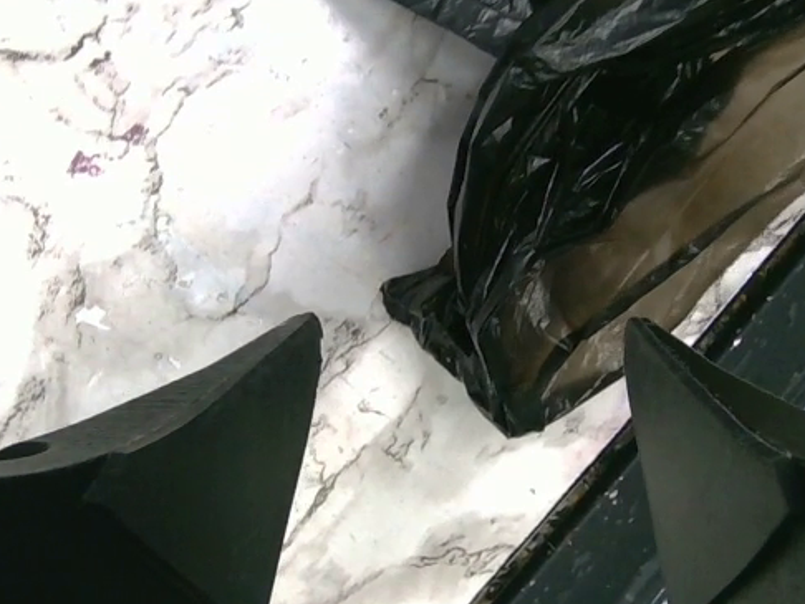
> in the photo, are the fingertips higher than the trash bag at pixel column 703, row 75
no
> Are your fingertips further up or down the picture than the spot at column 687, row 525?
up
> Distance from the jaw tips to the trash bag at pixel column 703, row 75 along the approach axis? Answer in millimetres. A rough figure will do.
62
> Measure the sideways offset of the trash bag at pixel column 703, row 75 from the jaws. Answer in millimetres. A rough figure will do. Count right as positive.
60
